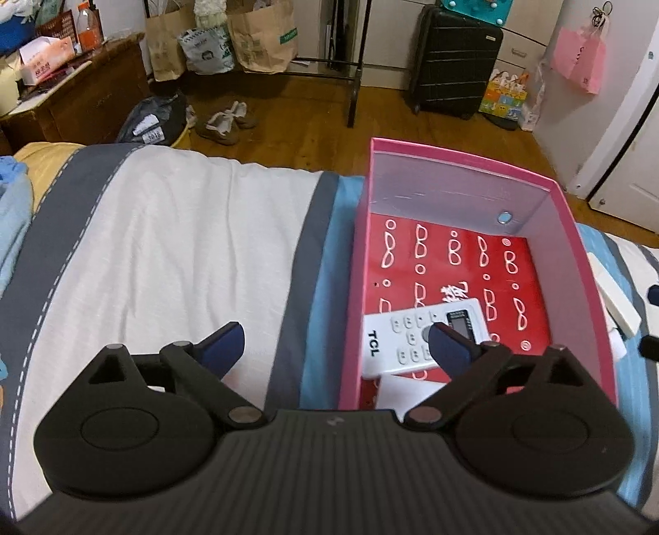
> Are the camera and pixel <453, 98> separated by more than 300 centimetres? True or false?
False.
> Please verify whether the lens is less than 15 centimetres from the white TCL remote at <416, 341>. True or false?
False.
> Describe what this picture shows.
A black gripper is held over a bed with a striped cover, where an open pink-edged box holds a white remote and a red item, with bags, shoes and a suitcase on the wooden floor behind.
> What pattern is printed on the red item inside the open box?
White eyeglasses shapes
> Of pixel <88, 236> and the black suitcase at <453, 61>, which is a longer way from the camera?
The black suitcase at <453, 61>.
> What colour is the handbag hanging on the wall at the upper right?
The hanging handbag is pink.
